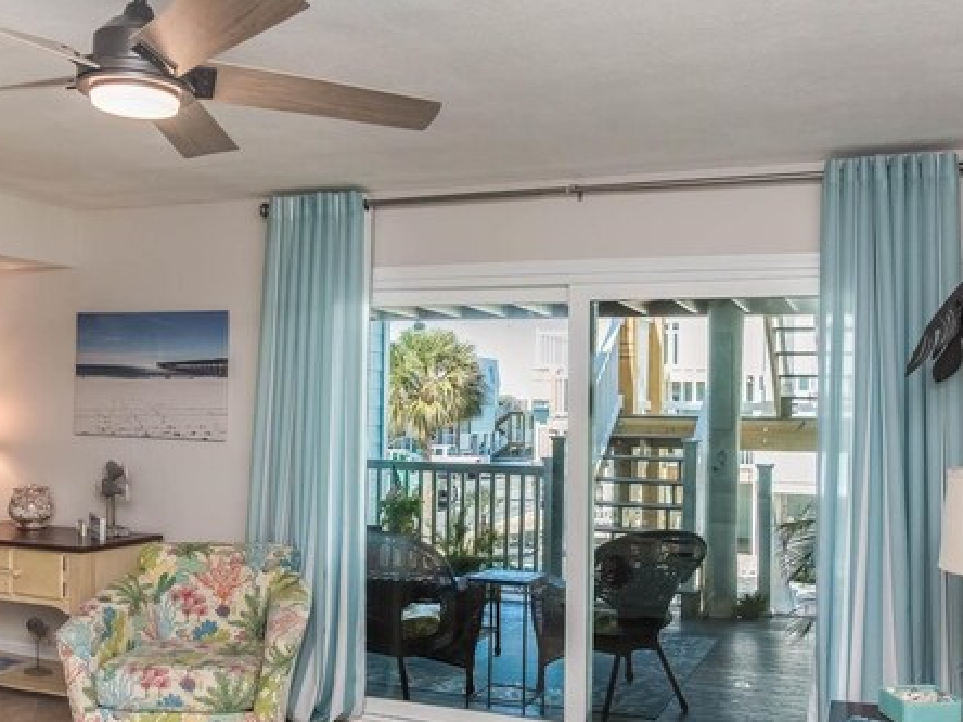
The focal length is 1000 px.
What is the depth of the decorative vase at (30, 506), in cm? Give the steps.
Edges: (31, 483), (31, 529)
Actual size ≈ 23.1 cm
Apparent size = 529 − 483 = 46 px
Distance = focal length × actual size / apparent size = 1000 × 23.1 / 46 = 502.2 cm
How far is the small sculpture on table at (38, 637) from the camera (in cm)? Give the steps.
Edges: (38, 616), (37, 676)
Actual size ≈ 30.8 cm
Apparent size = √((38 − 37)² + (676 − 616)²) = 60 px
Distance = focal length × actual size / apparent size = 1000 × 30.8 / 60 = 513.3 cm
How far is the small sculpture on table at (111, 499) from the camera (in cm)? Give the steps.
Edges: (114, 460), (108, 533)
Actual size ≈ 36.3 cm
Apparent size = √((114 − 108)² + (533 − 460)²) = 73 px
Distance = focal length × actual size / apparent size = 1000 × 36.3 / 73 = 497.3 cm
